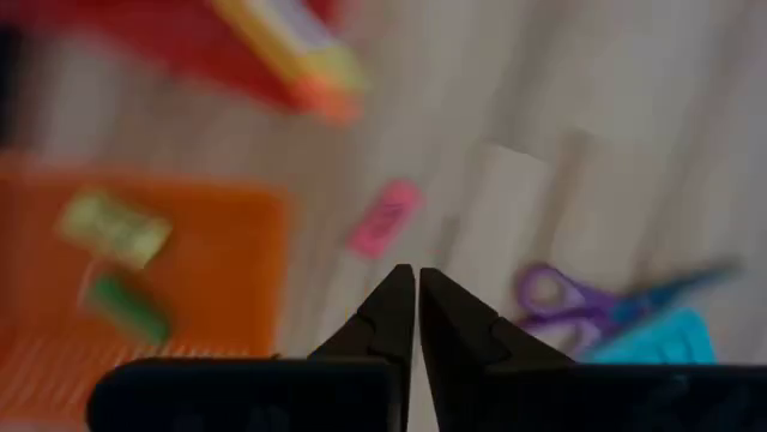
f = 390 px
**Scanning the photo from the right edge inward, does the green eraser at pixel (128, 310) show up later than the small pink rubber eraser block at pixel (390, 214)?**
yes

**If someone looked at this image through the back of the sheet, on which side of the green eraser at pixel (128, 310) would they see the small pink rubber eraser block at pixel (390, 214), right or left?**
left

